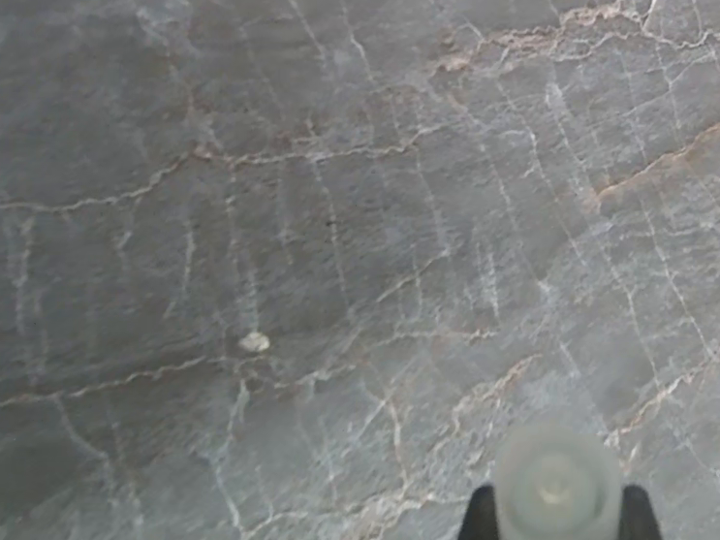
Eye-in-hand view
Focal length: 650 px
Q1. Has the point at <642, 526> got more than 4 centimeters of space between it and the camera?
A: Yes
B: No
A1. A

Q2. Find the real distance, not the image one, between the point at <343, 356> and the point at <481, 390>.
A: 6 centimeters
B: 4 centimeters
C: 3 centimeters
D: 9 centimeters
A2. C

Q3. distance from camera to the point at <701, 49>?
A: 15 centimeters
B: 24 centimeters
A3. A

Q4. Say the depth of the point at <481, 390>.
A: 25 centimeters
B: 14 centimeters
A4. B

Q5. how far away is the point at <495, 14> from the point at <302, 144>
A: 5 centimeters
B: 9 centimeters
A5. A

